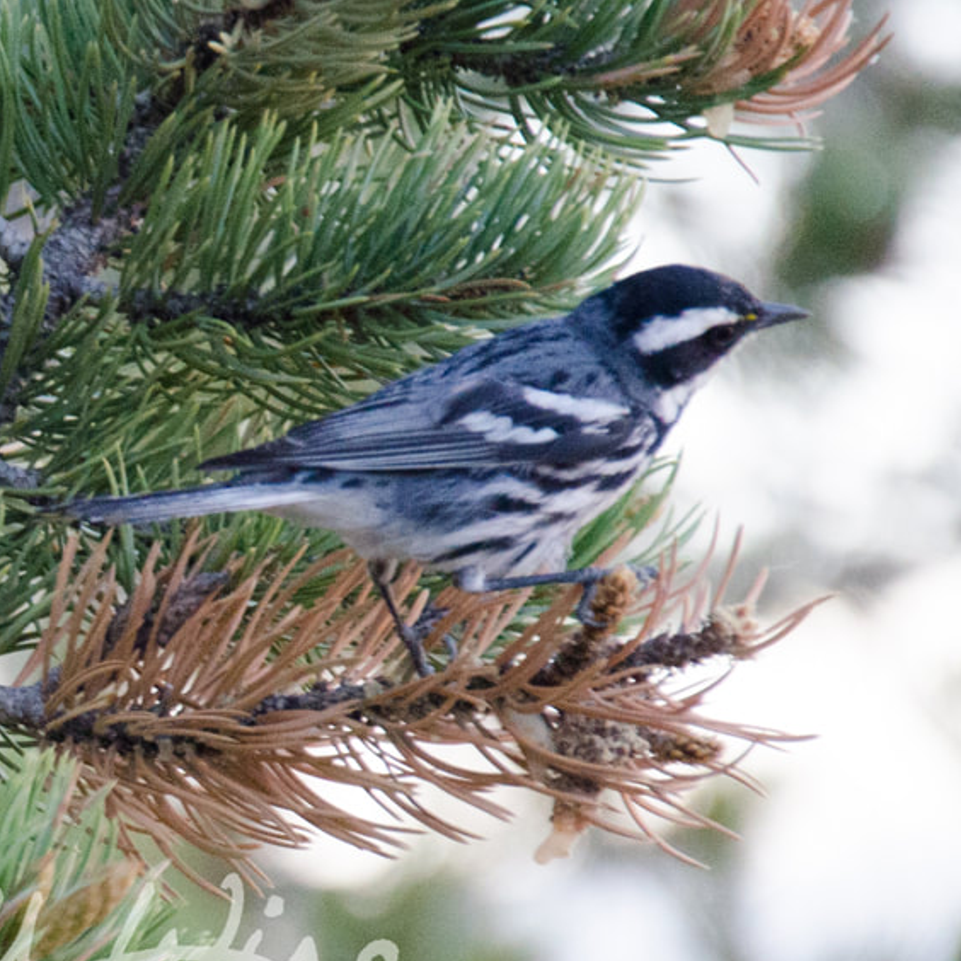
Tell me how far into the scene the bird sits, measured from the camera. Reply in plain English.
The bird appears at a camera distance of 376 millimetres.
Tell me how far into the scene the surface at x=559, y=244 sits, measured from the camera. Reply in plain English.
Measured from the camera, the surface at x=559, y=244 is 311 millimetres away.
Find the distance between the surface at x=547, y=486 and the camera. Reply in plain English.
The distance between the lens and the surface at x=547, y=486 is 369 millimetres.
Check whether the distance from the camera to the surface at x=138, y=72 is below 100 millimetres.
no
